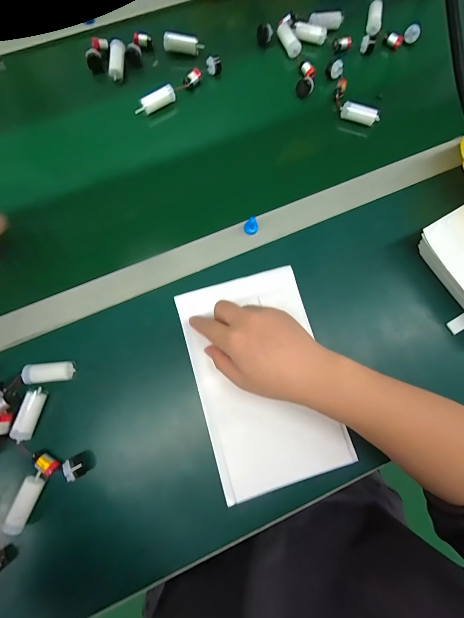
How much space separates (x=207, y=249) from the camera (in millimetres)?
410

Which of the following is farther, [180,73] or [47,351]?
[180,73]

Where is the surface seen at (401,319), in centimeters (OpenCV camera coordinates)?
(21.7, 1.4, 38.8)

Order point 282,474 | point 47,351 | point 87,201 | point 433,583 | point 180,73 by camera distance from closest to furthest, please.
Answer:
point 433,583
point 282,474
point 47,351
point 180,73
point 87,201

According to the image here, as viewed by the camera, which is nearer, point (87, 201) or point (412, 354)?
point (412, 354)

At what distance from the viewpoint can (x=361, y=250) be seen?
0.399 meters

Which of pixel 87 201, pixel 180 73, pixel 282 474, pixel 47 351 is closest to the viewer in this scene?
pixel 282 474

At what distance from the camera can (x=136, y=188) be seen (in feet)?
1.912

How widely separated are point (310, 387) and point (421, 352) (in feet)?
0.617

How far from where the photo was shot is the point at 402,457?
29.4 cm

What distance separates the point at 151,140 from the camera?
1.825 feet

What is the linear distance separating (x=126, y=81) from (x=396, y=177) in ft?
1.439

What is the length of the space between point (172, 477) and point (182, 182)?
512 millimetres

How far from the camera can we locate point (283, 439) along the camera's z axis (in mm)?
341

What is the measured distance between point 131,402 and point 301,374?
208 mm

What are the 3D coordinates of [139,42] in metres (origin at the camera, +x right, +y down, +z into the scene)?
(-0.146, -0.417, 0.475)

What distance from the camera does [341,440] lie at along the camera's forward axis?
0.340 metres

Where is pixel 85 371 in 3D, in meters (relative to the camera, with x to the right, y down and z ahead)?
(-0.175, 0.075, 0.362)

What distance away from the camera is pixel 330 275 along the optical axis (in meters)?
0.391

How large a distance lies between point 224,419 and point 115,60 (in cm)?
54.2

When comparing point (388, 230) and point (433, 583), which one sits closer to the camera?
point (433, 583)

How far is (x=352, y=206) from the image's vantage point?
1.280ft

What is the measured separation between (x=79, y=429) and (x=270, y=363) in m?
0.241
